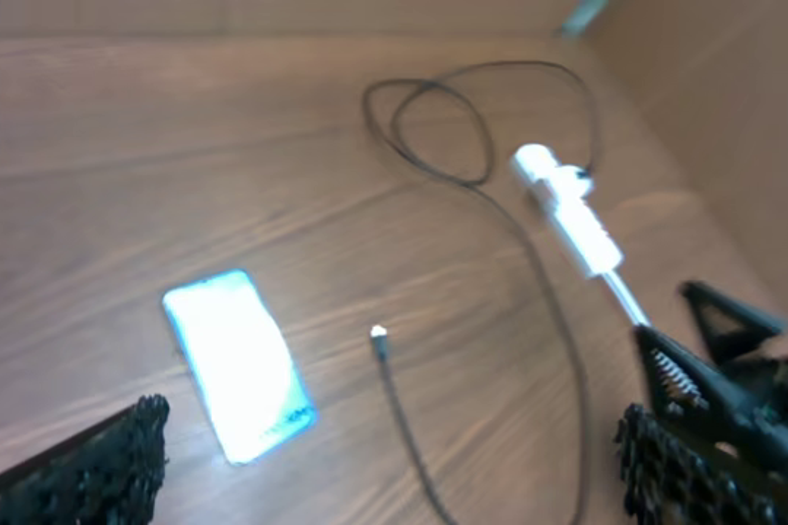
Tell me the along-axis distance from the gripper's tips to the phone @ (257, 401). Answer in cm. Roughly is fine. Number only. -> 24
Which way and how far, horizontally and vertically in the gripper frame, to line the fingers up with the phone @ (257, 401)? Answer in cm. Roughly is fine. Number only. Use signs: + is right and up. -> (-12, -21)
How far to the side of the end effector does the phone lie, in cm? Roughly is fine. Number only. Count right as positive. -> -12
